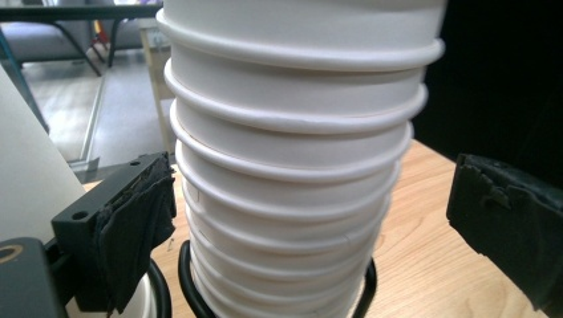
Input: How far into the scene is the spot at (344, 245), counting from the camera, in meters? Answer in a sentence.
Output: The spot at (344, 245) appears at a camera distance of 0.080 meters.
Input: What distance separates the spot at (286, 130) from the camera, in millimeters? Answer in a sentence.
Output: Measured from the camera, the spot at (286, 130) is 59 millimeters away.
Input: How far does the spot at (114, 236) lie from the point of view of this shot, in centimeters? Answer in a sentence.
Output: Relative to the camera, the spot at (114, 236) sits at a depth of 6.6 centimeters.
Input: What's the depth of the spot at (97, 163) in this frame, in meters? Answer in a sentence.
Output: The spot at (97, 163) is at a depth of 1.565 meters.
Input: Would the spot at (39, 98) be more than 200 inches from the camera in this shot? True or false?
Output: False.
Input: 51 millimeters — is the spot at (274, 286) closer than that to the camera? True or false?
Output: False.
